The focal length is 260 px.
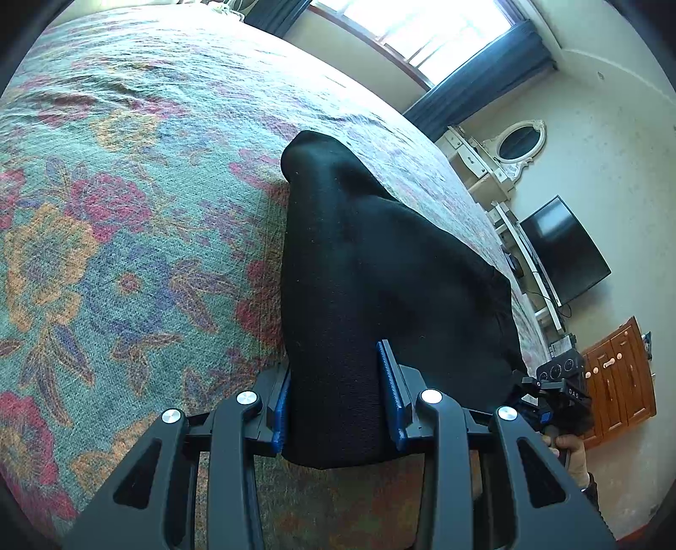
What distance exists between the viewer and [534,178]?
1.90 meters

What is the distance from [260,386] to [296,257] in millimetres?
66

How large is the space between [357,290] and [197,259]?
0.315 ft

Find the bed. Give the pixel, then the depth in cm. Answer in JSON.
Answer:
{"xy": [127, 212], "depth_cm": 11.9}

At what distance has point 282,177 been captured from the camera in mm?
232

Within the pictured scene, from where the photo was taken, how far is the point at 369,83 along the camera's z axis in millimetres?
2272

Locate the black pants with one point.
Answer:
(380, 262)

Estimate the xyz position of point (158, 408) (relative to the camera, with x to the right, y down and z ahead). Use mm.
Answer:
(-82, 56, 87)

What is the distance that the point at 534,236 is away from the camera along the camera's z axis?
5.450 ft

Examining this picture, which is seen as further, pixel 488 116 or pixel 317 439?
pixel 488 116

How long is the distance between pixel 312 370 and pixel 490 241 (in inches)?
39.04

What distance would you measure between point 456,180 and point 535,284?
3.630 feet

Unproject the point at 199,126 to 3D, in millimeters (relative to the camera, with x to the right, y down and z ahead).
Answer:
(-139, -159, 197)

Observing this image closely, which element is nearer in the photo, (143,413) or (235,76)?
(143,413)

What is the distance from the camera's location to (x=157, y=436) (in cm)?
5.1

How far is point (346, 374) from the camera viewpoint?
3.77 inches

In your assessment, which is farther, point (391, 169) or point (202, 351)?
point (391, 169)

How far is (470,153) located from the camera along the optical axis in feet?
7.15

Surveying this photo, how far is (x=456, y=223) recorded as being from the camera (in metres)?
0.60
